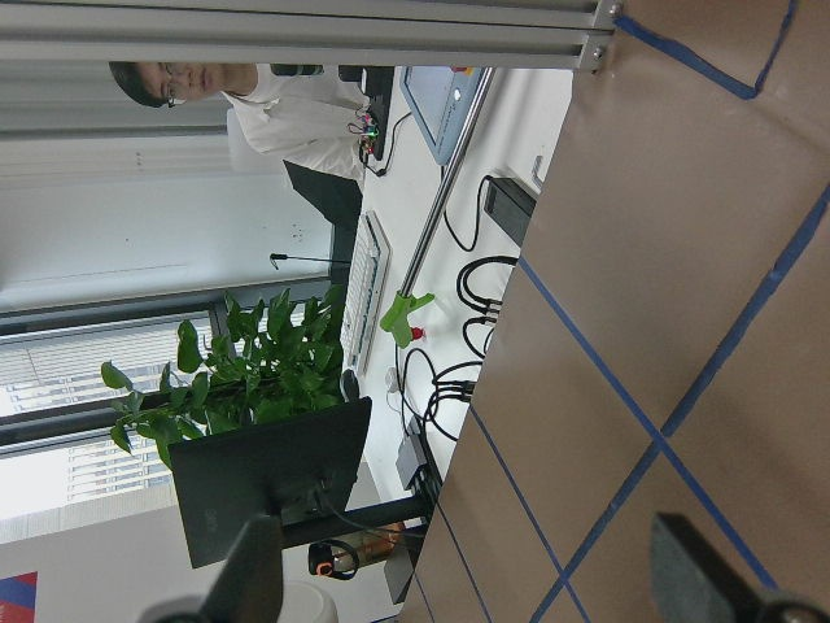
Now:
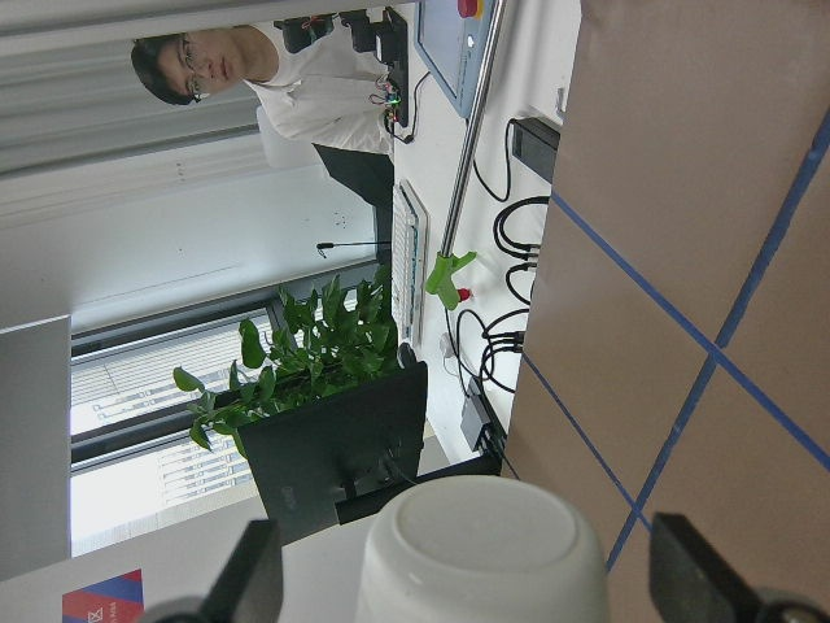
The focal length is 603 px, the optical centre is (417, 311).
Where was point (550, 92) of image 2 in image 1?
[528, 158]
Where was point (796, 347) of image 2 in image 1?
[737, 449]
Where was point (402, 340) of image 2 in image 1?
[347, 367]
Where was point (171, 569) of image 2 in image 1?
[70, 575]
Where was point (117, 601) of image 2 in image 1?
[6, 604]
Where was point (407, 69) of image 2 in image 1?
[389, 106]
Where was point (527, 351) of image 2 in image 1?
[474, 404]
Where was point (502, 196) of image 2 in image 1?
[468, 246]
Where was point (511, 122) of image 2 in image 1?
[486, 178]
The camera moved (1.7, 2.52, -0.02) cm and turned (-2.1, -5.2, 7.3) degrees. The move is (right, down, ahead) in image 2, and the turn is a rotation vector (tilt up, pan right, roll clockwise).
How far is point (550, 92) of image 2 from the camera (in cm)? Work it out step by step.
Match in image 1: (528, 158)
Lens distortion: small
Corrected for the turn = (528, 158) rotated by (2.1, 5.2, -7.3) degrees = (564, 114)
Parallax in y = 114 - 92 = 22 px
Pixels from centre = 114 - 311 = -197 px
Depth = (focal length * move down - pixels from centre * move ahead) / parallax = (603 * 2.52 - (-197) * (-0.02)) / 22 = (1519.56 - 3.94) / 22 = 1515.62 / 22 = 68.9 cm
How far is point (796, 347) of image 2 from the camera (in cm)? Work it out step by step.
Match in image 1: (737, 449)
Lens distortion: small
Corrected for the turn = (737, 449) rotated by (2.1, 5.2, -7.3) degrees = (823, 386)
Parallax in y = 386 - 347 = 39 px
Pixels from centre = 386 - 311 = 75 px
Depth = (focal length * move down - pixels from centre * move ahead) / parallax = (603 * 2.52 - 75 * (-0.02)) / 39 = (1519.56 - (-1.5)) / 39 = 1521.06 / 39 = 39.0 cm
